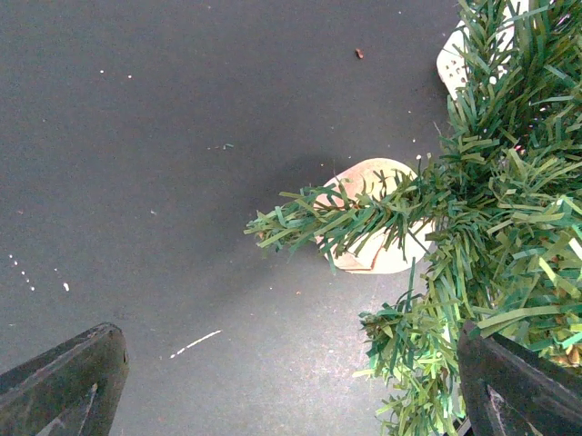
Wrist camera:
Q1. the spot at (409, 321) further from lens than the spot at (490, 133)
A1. nope

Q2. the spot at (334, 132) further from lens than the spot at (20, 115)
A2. yep

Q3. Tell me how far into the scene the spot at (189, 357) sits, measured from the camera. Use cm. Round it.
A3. ~27 centimeters

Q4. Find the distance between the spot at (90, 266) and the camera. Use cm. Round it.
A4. ~26 centimeters

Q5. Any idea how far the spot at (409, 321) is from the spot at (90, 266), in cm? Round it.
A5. ~24 centimeters

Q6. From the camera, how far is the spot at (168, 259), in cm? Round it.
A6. ~28 centimeters

